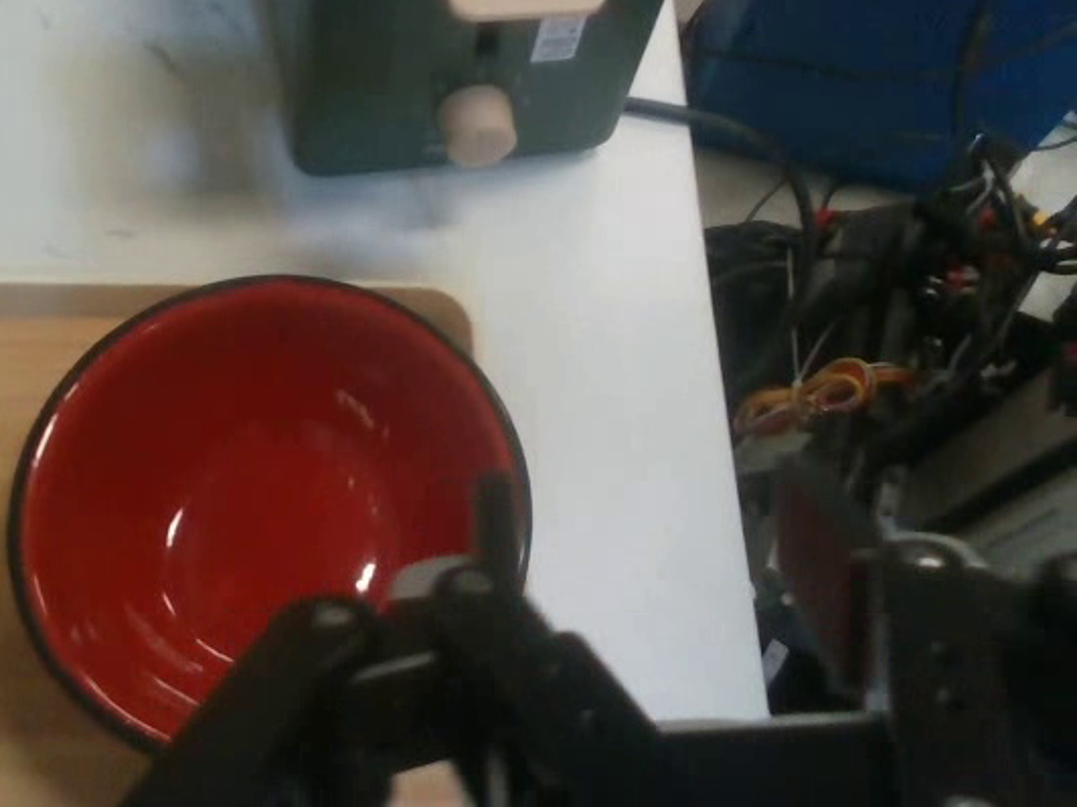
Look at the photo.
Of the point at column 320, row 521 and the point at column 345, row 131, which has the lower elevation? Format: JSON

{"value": "point at column 320, row 521"}

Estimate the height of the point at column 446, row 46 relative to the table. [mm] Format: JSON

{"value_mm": 87}

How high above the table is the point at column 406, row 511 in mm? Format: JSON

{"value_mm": 23}

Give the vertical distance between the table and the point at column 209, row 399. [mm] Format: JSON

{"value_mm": 38}

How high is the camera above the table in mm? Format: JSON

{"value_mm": 425}

